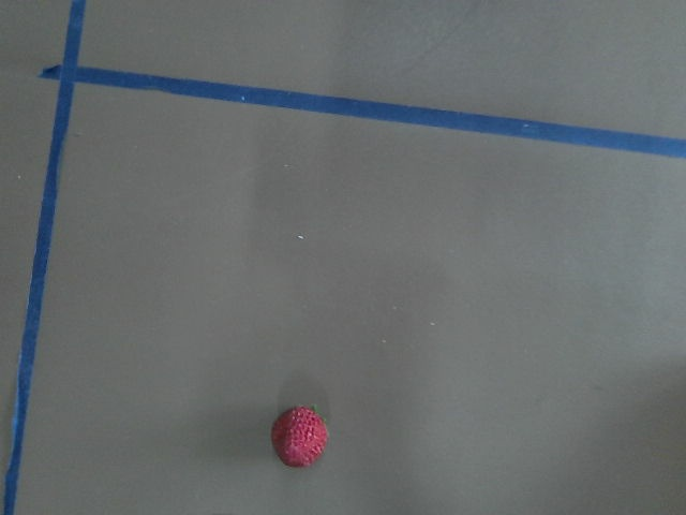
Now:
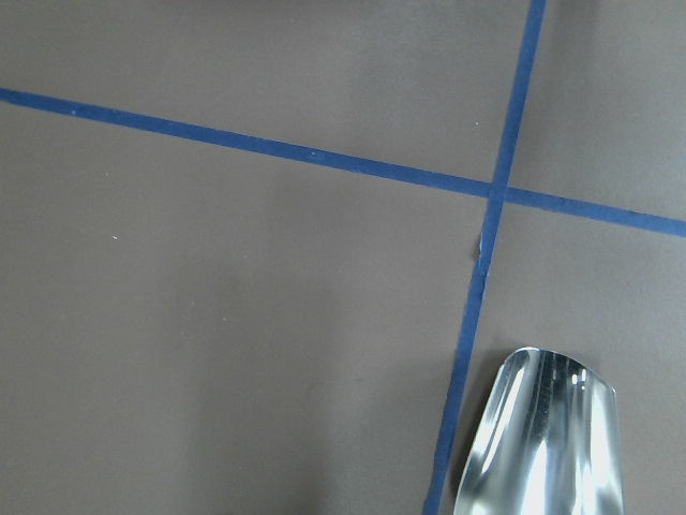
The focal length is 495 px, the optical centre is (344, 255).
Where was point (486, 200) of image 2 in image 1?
out of view
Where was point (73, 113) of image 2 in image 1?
[242, 99]
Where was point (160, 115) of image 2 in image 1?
[342, 94]
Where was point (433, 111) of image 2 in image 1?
[667, 66]
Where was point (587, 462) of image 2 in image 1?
out of view
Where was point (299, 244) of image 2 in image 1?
[514, 232]
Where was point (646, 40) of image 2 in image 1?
out of view
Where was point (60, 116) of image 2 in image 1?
[228, 104]
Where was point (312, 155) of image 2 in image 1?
[524, 127]
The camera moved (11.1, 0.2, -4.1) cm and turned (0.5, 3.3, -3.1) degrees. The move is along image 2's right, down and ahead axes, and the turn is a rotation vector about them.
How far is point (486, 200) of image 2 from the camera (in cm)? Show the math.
Match in image 1: out of view, so can't triangulate
Depth by eye ≈ 32.3 cm
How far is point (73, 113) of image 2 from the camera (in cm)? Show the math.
Match in image 1: (242, 99)
Lens distortion: small
With the camera's turn undone = (242, 99) rotated by (-0.5, -3.3, 3.1) degrees = (221, 96)
Disparity in x = 221 − 73 = 148 px
Pixels from centre = 221 − 344 = -123 px
Depth = (focal length × move right − pixels from centre × move ahead) ÷ disparity = (495 × 11.1 − (-123) × (-4.1)) ÷ 148 = (5494.5 − 504.3) ÷ 148 = 4990.2 ÷ 148 = 33.7 cm
